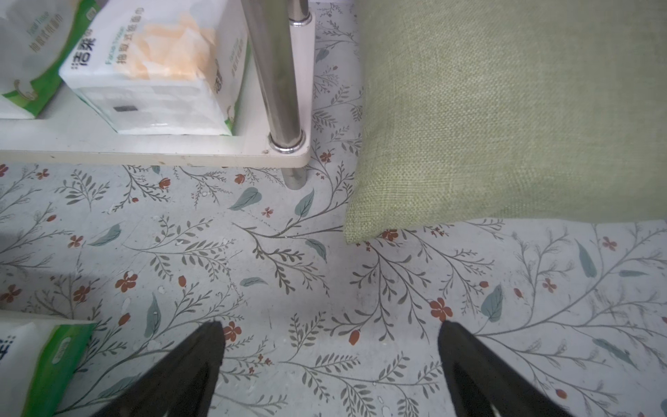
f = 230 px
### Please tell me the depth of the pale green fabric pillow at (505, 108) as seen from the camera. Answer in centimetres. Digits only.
15

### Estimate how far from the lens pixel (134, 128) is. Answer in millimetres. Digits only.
179

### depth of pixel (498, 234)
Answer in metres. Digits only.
0.24

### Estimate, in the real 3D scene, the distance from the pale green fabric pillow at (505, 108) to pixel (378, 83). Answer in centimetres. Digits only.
10

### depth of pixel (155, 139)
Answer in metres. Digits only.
0.19

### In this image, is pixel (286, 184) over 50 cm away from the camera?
No.

